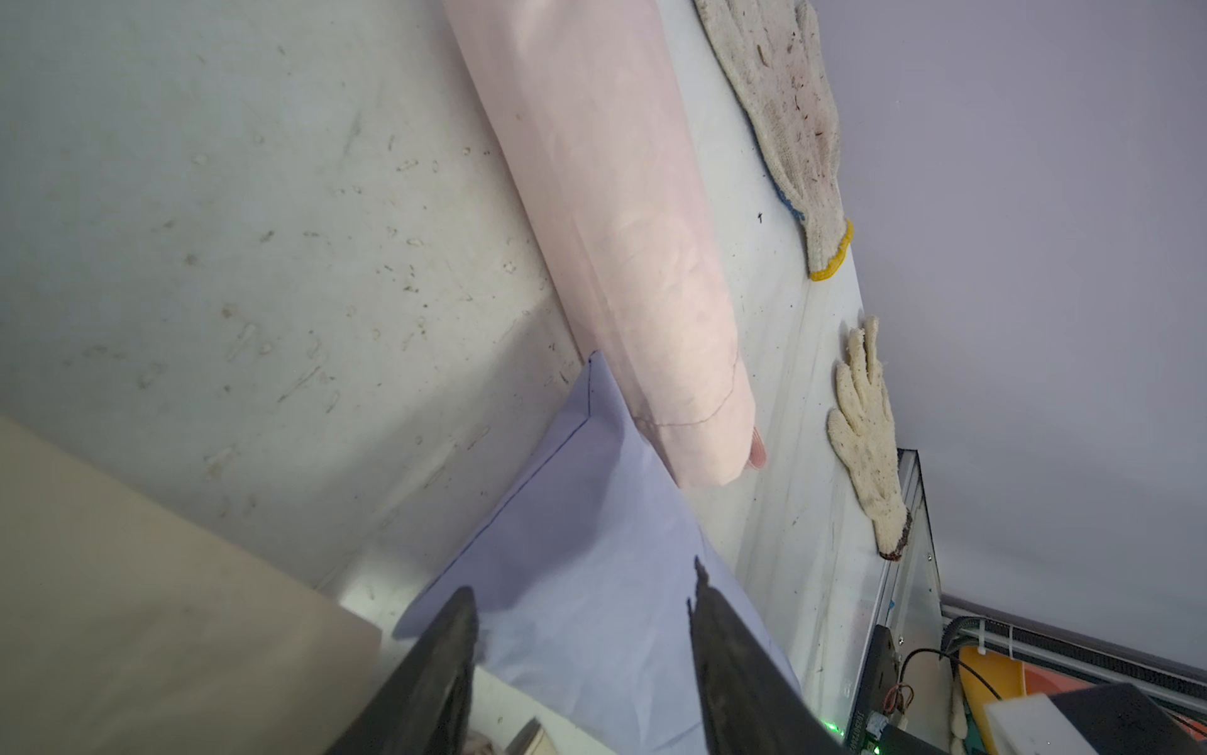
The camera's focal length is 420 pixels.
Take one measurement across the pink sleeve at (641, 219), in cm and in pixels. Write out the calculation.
Physical size ~ 5.2 cm
Endpoints: (544, 257), (706, 195)
Size in the image = sqrt((706 - 544)**2 + (257 - 195)**2) = 173 px
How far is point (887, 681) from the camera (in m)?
0.40
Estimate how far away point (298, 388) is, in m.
0.10
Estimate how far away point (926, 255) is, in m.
0.40
